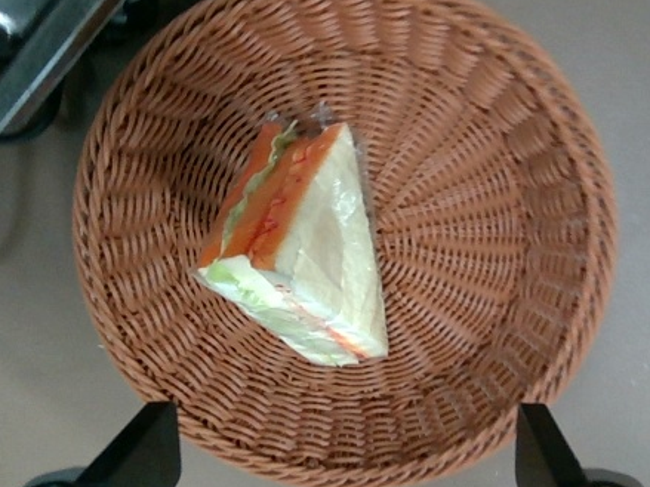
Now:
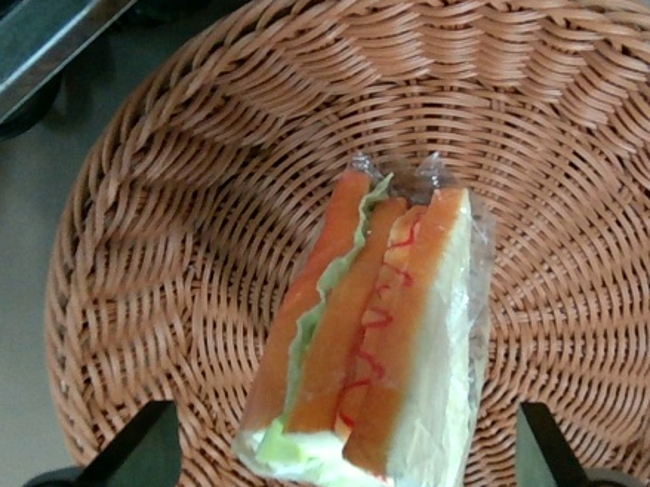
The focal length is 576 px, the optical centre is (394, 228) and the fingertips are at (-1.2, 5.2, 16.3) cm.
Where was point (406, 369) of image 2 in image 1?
[290, 221]
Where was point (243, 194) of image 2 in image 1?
[200, 154]
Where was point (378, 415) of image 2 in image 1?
[271, 243]
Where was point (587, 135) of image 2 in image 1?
[433, 75]
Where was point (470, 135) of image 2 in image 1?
[350, 87]
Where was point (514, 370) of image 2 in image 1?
[409, 252]
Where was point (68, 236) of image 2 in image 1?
[82, 192]
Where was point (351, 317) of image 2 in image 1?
[264, 204]
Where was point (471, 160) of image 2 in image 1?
[353, 104]
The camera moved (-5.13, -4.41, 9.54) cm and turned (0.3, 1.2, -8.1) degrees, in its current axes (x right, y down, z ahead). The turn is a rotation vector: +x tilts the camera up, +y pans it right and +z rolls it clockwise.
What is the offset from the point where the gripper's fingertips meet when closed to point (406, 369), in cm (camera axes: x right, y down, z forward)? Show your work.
In image 1: (290, 221)
Lens distortion: small
Corrected for the turn = (290, 221) rotated by (-0.3, -1.2, 8.1) degrees = (279, 208)
Shift in y = 208 - 369 = -161 px
Pixels from centre = 208 - 228 = -20 px
Depth = (focal length × move down - pixels from centre × move ahead) / shift = (576 × (-4.41) - (-20) × 9.54) / (-161) = (-2540.16 - (-190.8)) / (-161) = -2349.36 / (-161) = 14.6 cm
Right of the camera = (x - centre x) × depth / focal length = (406 - 394) × 14.6 / 576 = 0.3 cm
Down from the camera = (y - centre y) × depth / focal length = (369 - 228) × 14.6 / 576 = 3.6 cm
Offset = (right, down, depth) - fingertips = (0.3, 3.6, 14.6) - (-1.2, 5.2, 16.3) = (1.5, -1.6, -1.7) cm
Between the fingers? no
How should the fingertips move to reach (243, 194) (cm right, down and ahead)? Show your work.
In image 1: (200, 154)
Lens distortion: small
Corrected for the turn = (200, 154) rotated by (-0.3, -1.2, 8.1) degrees = (199, 129)
Shift in y = 129 - 194 = -65 px
Pixels from centre = 129 - 228 = -99 px
Depth = (focal length × move down - pixels from centre × move ahead) / shift = (576 × (-4.41) - (-99) × 9.54) / (-65) = (-2540.16 - (-944.46)) / (-65) = -1595.7 / (-65) = 24.5 cm
Right of the camera = (x - centre x) × depth / focal length = (243 - 394) × 24.5 / 576 = -6.4 cm
Down from the camera = (y - centre y) × depth / focal length = (194 - 228) × 24.5 / 576 = -1.4 cm
Offset = (right, down, depth) - fingertips = (-6.4, -1.4, 24.5) - (-1.2, 5.2, 16.3) = (-5.2, -6.6, 8.2) cm
Between the fingers? no
